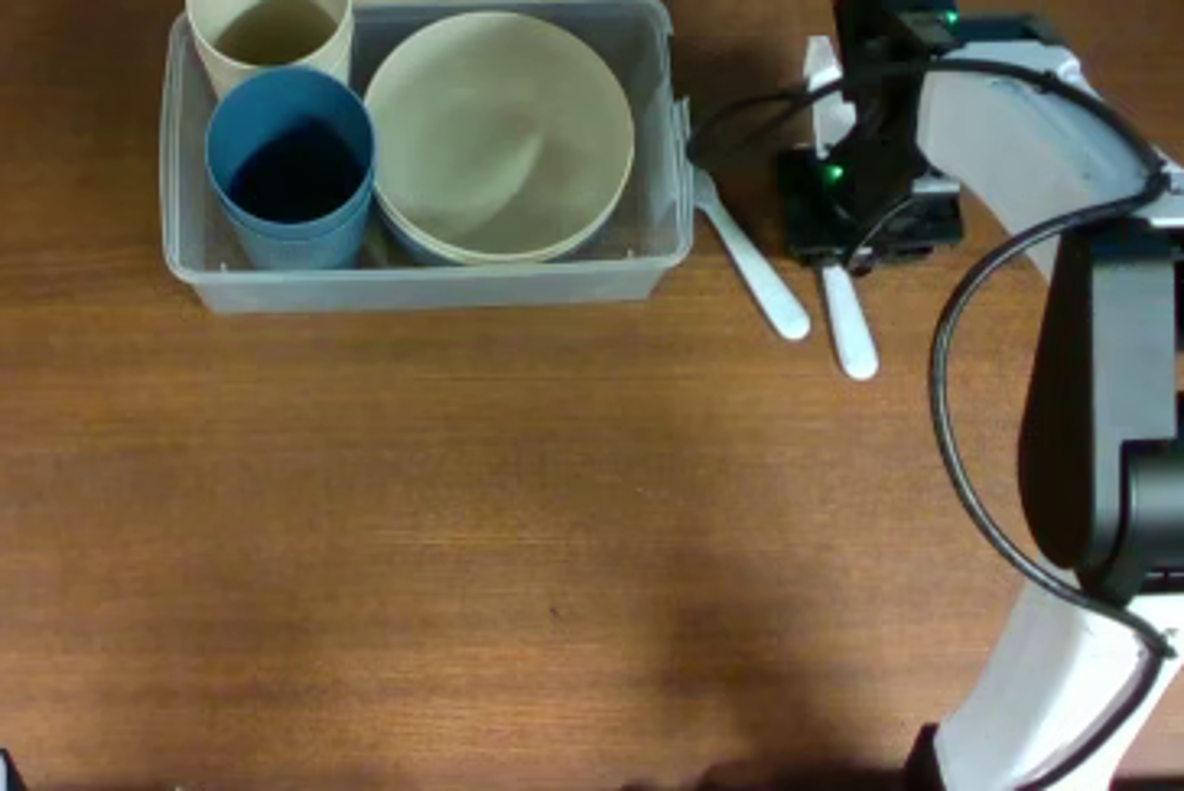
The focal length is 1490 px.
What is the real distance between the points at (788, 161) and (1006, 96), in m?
0.25
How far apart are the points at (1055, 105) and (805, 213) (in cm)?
25.7
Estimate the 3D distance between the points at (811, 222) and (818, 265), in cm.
3.0
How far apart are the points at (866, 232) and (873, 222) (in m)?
0.01
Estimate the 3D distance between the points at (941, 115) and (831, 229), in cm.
19.3
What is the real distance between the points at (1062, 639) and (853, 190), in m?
0.30
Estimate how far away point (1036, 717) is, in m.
0.61
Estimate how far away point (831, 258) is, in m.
0.87
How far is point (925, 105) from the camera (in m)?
0.69
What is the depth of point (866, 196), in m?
0.81
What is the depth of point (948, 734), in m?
0.69
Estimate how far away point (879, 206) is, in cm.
81.7
